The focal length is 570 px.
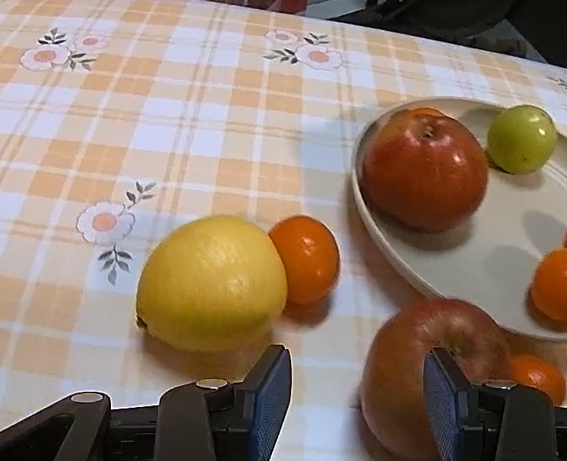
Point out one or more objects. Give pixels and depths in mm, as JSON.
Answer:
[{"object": "checked tablecloth", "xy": [61, 135], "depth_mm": 332}, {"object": "lemon", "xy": [210, 281], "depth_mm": 219}, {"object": "red apple", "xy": [422, 170], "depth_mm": 279}, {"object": "green fruit", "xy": [521, 139], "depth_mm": 339}, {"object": "plate", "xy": [486, 265], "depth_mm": 303}, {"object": "mandarin", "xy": [305, 259], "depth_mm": 256}]

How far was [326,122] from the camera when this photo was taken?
0.377 metres

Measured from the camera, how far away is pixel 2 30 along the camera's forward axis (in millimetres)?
409

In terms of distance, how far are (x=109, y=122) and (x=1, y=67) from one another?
0.379ft

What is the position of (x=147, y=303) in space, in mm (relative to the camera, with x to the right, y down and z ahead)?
(-55, 29, 222)

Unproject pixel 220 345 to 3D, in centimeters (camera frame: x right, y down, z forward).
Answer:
(-2.6, 4.7, 22.8)

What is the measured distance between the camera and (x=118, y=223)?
292 millimetres

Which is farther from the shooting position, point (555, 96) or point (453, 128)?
point (555, 96)

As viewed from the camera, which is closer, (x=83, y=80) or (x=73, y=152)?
(x=73, y=152)

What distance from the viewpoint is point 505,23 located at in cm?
138.9

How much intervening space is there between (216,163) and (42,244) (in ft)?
0.372

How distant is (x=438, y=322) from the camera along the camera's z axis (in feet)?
0.676

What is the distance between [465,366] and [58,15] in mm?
421

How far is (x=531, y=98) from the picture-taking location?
454mm

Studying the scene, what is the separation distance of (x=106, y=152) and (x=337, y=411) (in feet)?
0.660

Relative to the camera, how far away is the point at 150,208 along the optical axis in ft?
0.994

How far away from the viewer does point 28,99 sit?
350 millimetres

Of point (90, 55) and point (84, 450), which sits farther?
point (90, 55)
